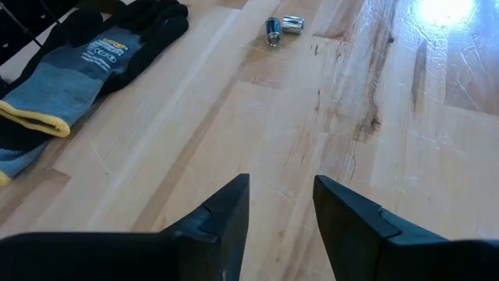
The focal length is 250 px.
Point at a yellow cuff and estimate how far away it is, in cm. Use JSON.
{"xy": [51, 125], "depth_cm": 21.3}
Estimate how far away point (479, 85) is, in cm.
21.2
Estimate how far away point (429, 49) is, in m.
0.24
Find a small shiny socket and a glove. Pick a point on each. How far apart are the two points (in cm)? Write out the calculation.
Small shiny socket: pixel (273, 23), depth ≈ 26.1 cm
Glove: pixel (80, 71), depth ≈ 24.2 cm
Difference across the image ≈ 19.5 cm
Depth difference = 26.1 - 24.2 = 1.9 cm
Distance = sqrt(difference across the image^2 + depth difference^2) = sqrt(19.5^2 + 1.9^2) = 19.6 cm
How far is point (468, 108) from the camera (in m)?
0.20
